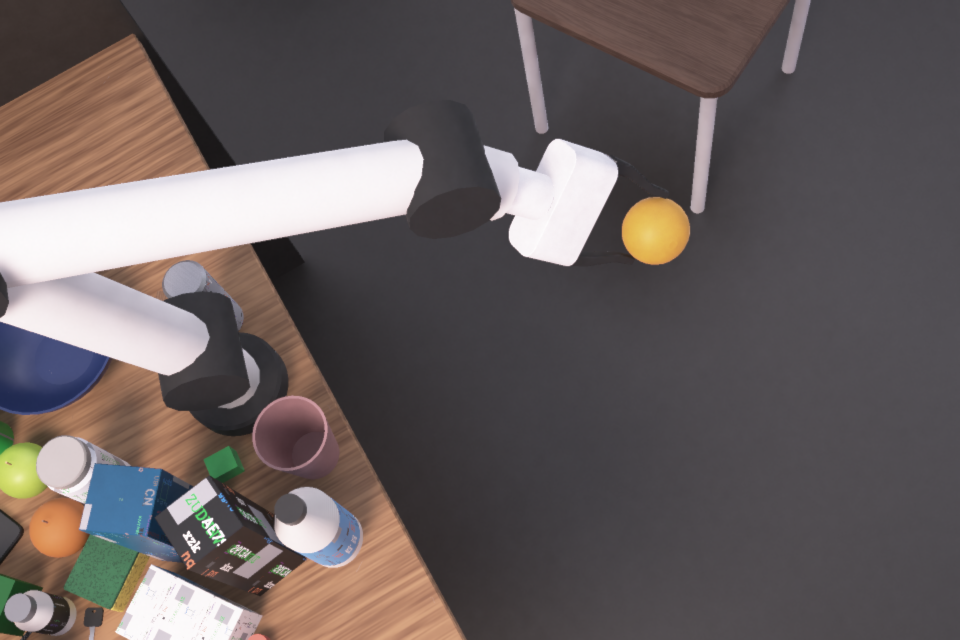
(1) For this image, determine the depth of pixel (x=254, y=383). Measure in metres. A rough figure will do. Number only.
Solution: 1.3
(2) How far is the block near (x=224, y=464) from me, looking through this camera? Measure in metres. A rough figure will do. Number only.
Solution: 1.3
(3) Give the depth of pixel (x=794, y=499) relative to the camera. Measure in metres. A rough figure will do. Number only.
Solution: 2.0
